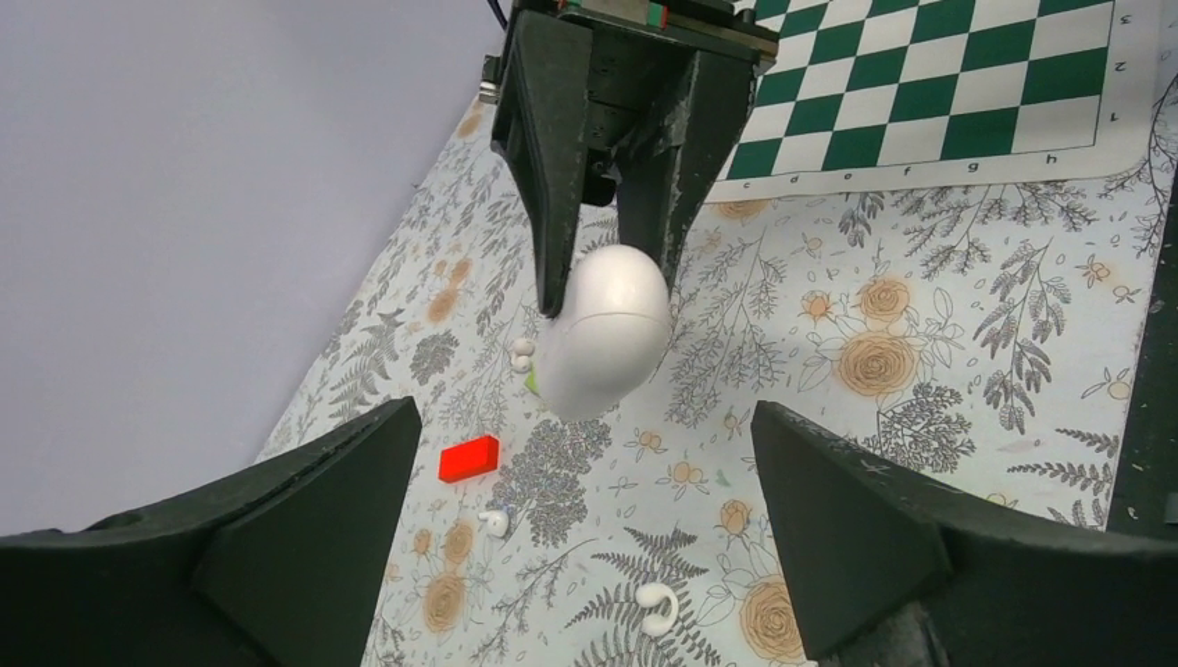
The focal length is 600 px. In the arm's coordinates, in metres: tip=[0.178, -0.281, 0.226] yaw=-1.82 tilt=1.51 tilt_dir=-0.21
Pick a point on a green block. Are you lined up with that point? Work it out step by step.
Green block: pixel (980, 132)
Where the gripper would land, going straight down: (818, 592)
Error right in the picture ≈ 0.156 m
Error up in the picture ≈ 0.246 m
Picture right, in the arm's axes = (cos(yaw), sin(yaw)) = (cos(-1.82), sin(-1.82)) = (-0.247, -0.969)
Picture up, in the arm's axes = (-sin(yaw), cos(yaw)) = (0.969, -0.247)
Move = error right × picture right + error up × picture up = 0.156 × (-0.247, -0.969) + 0.246 × (0.969, -0.247) = (0.200, -0.212) m
New position = tip + move = (0.178, -0.281) + (0.200, -0.212) = (0.378, -0.493) m
Length of the move = √(0.200² + (-0.212)²) = 0.291 m
Lined up (within 0.02 m)? 0.291 ≥ 0.02, so no
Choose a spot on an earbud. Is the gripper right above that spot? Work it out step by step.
Earbud: pixel (656, 591)
Where the gripper would land, going straight down: (818, 592)
Error right in the picture ≈ -0.085 m
Error up in the picture ≈ 0.010 m
Picture right, in the arm's axes = (cos(yaw), sin(yaw)) = (cos(-1.82), sin(-1.82)) = (-0.247, -0.969)
Picture up, in the arm's axes = (-sin(yaw), cos(yaw)) = (0.969, -0.247)
Move = error right × picture right + error up × picture up = -0.085 × (-0.247, -0.969) + 0.010 × (0.969, -0.247) = (0.031, 0.080) m
New position = tip + move = (0.178, -0.281) + (0.031, 0.080) = (0.209, -0.201) m
Length of the move = √(0.031² + 0.080²) = 0.086 m
Lined up (within 0.02 m)? 0.086 ≥ 0.02, so no
